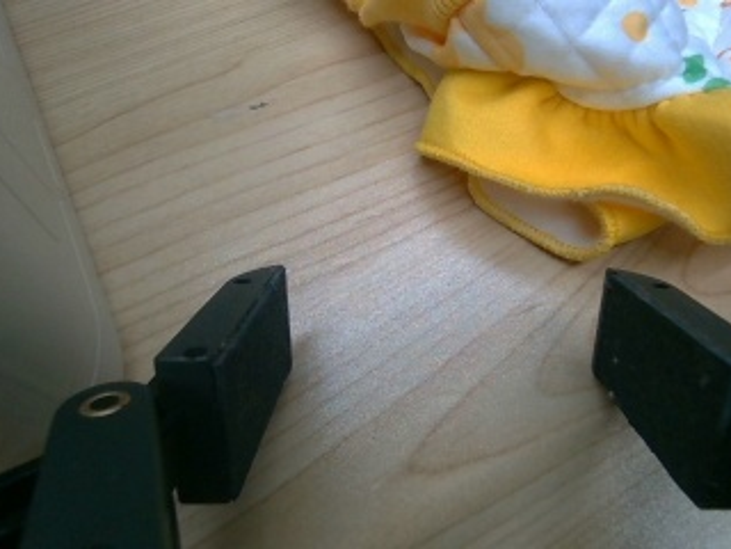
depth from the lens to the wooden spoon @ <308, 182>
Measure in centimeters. Wooden spoon not visible.
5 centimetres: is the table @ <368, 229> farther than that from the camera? Yes.
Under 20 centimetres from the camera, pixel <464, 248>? Yes.
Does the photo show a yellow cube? No.
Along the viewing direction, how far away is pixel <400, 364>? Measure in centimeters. 10.6
